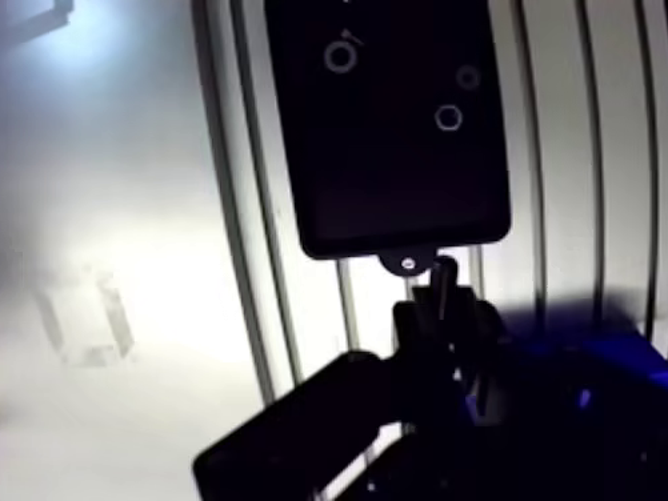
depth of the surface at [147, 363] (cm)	41.7
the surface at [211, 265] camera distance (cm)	38.5
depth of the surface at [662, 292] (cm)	35.8
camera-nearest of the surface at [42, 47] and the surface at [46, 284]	surface at [42, 47]
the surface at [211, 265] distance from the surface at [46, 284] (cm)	17.0
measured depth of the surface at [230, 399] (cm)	41.7
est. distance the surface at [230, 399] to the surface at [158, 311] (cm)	9.6
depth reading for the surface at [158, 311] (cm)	40.2
